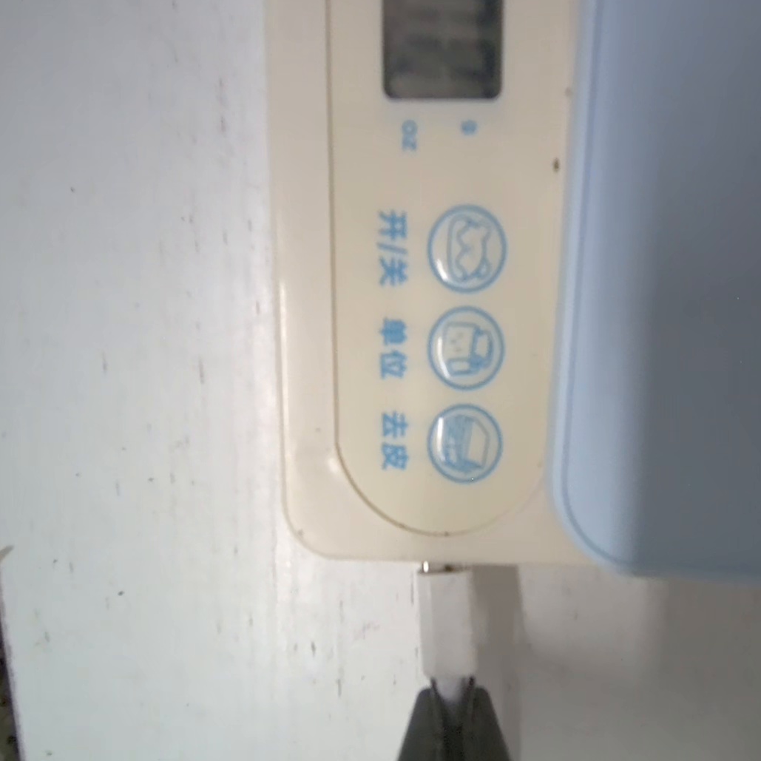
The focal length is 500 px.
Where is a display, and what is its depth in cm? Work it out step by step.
Position in the image: (441, 27)
Endpoints: (383, 45), (501, 45)
Size in the image = 501 - 383 = 118 px
True size: about 1.8 cm
Depth = focal length * true size / size in the image = 500 * 1.8 / 118 = 7.6 cm
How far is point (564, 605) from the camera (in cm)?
11.0
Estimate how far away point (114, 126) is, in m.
0.097
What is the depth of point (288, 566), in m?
0.110
